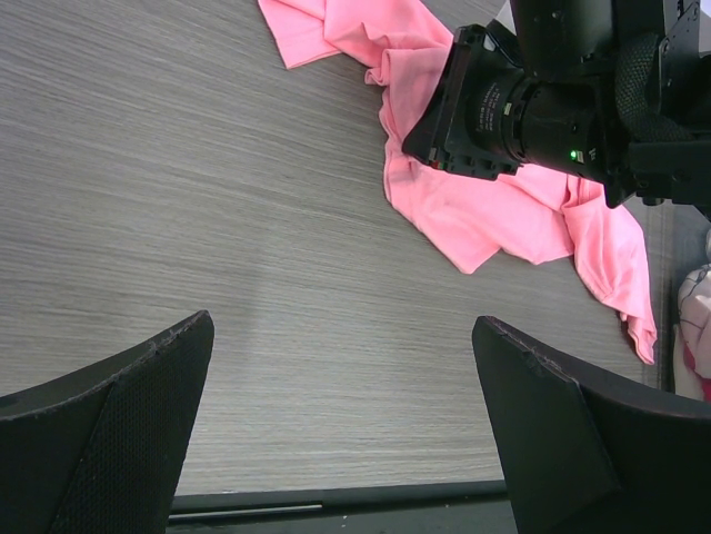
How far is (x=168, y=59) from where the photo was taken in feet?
1.043

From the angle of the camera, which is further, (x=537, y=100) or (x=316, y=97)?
(x=316, y=97)

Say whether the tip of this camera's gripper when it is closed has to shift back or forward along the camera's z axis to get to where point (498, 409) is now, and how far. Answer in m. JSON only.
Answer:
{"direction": "back", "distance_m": 0.023}

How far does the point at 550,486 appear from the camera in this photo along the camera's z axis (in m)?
0.095

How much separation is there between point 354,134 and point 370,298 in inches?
5.72

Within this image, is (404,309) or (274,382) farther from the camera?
(404,309)

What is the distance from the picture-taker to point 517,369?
0.369ft

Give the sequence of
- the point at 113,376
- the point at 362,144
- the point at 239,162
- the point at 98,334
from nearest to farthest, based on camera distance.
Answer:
the point at 113,376 → the point at 98,334 → the point at 239,162 → the point at 362,144

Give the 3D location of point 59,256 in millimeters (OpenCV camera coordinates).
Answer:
(-193, -8, 280)

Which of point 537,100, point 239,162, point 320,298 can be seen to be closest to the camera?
point 537,100

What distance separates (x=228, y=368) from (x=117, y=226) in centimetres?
12.7

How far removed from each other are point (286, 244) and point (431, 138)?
14.4 cm

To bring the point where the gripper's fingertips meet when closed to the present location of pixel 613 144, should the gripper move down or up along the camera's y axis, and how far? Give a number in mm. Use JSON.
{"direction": "up", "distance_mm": 82}

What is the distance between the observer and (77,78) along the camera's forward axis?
29.1cm

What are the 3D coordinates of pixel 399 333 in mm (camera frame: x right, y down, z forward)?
(39, 57, 393)

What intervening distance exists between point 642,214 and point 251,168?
51.7 cm

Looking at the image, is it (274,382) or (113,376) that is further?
(274,382)

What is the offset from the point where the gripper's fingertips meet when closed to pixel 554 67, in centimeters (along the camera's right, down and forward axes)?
(10.1, -11.8, 6.3)

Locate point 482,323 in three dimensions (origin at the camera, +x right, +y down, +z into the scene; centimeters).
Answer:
(4.1, 1.7, 14.1)

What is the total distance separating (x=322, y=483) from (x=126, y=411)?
0.300 metres

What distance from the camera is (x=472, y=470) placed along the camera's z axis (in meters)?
0.420

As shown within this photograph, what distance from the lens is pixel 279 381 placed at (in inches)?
13.43

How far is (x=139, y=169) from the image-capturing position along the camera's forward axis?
305 mm

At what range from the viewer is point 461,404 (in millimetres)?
419

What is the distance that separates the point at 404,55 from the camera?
0.359 m

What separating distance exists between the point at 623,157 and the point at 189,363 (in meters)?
0.230

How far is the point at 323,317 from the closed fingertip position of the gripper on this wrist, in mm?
214
